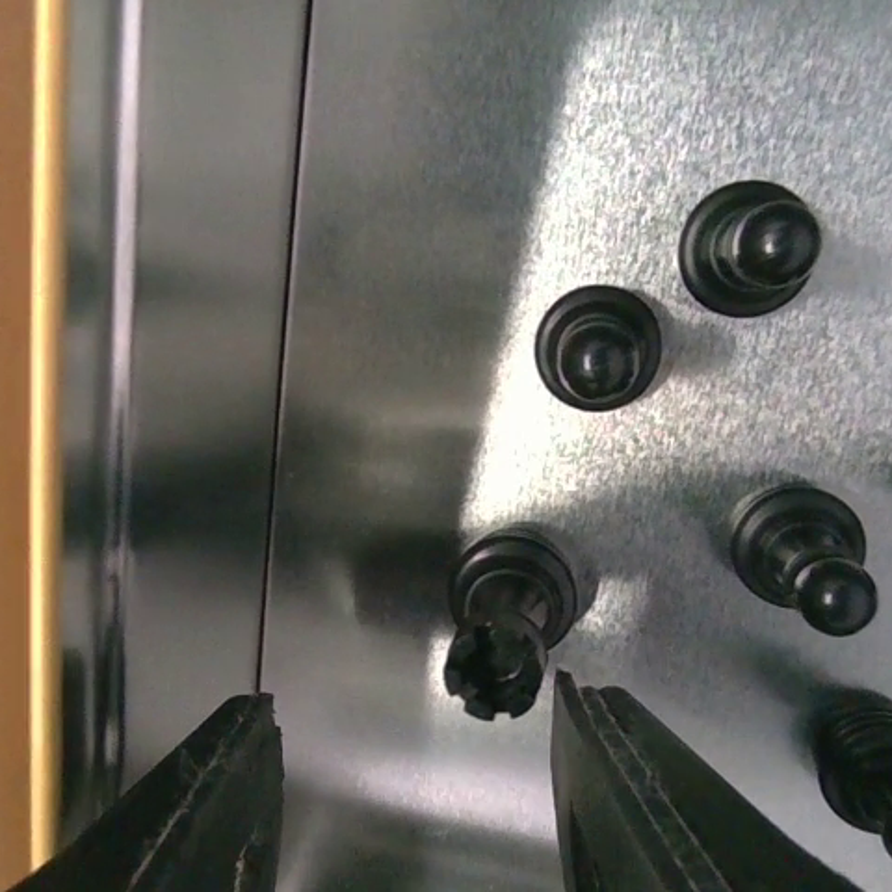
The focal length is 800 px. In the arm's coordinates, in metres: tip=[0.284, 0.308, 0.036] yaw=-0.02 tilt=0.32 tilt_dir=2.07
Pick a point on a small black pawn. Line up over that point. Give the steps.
Small black pawn: pixel (798, 537)
Spot straight below the gripper: (459, 657)
Error right in the picture ≈ 0.043 m
Error up in the picture ≈ 0.023 m
Picture right, in the arm's axes = (cos(yaw), sin(yaw)) = (cos(-0.02), sin(-0.02)) = (1.000, -0.020)
Picture up, in the arm's axes = (-sin(yaw), cos(yaw)) = (0.020, 1.000)
Move = error right × picture right + error up × picture up = 0.043 × (1.000, -0.020) + 0.023 × (0.020, 1.000) = (0.043, 0.022) m
Goal = tip + move = (0.284, 0.308) + (0.043, 0.022) = (0.327, 0.330) m
Distance to move = √(0.043² + 0.022²) = 0.048 m
Already lined up (within 0.02 m)? 0.048 ≥ 0.02, so no
